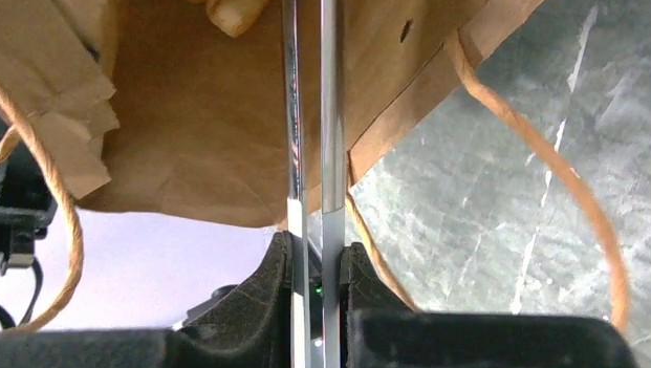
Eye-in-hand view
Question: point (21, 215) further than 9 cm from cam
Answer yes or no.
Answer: yes

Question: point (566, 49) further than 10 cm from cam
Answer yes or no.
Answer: yes

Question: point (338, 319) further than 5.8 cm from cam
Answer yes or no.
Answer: yes

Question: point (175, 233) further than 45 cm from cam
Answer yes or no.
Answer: yes

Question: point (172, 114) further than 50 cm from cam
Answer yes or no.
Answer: no

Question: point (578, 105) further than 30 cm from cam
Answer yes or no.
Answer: no

